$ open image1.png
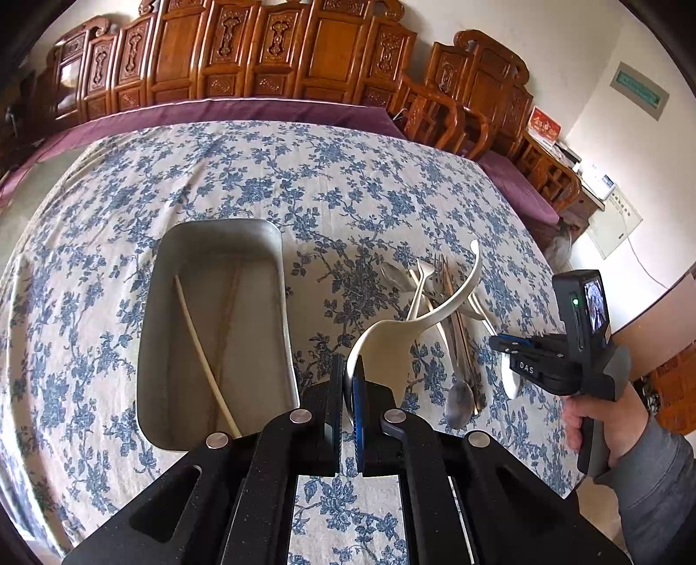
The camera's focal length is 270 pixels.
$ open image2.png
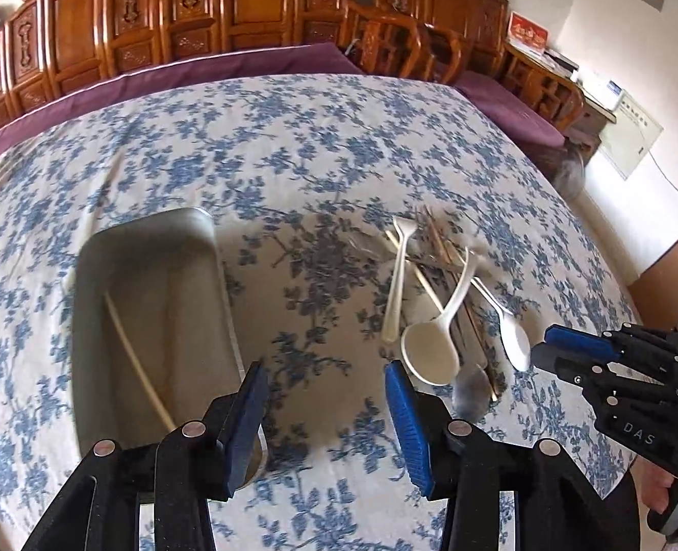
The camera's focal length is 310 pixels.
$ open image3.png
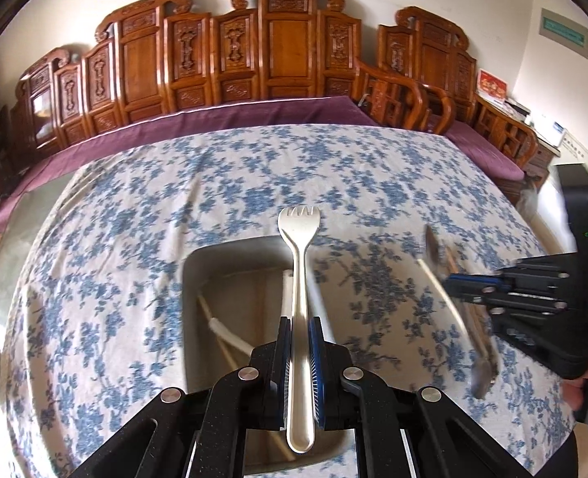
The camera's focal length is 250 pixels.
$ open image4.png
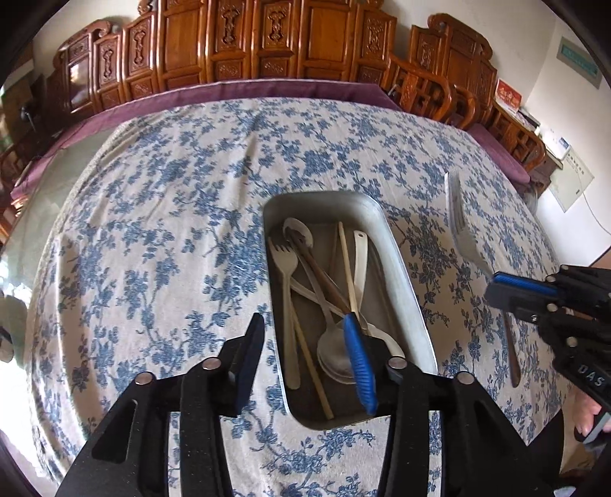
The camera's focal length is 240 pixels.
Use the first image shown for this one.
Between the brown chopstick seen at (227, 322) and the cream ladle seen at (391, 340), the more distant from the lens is the brown chopstick.
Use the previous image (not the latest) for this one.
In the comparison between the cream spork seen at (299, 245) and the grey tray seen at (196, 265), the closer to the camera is the cream spork.
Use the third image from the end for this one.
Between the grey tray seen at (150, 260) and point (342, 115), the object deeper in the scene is point (342, 115).
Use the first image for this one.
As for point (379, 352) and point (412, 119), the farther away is point (412, 119).
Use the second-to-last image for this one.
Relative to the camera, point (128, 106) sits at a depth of 917 mm.
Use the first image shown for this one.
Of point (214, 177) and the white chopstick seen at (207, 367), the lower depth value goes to the white chopstick seen at (207, 367).
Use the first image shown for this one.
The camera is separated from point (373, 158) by 502 mm.
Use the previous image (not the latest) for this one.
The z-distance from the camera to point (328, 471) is 148 mm.
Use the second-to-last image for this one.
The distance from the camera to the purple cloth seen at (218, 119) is 874 mm.
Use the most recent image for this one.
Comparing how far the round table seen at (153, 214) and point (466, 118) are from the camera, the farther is point (466, 118).
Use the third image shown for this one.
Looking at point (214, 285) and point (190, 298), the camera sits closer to point (190, 298).
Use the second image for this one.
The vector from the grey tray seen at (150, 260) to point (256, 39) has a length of 1075 mm.
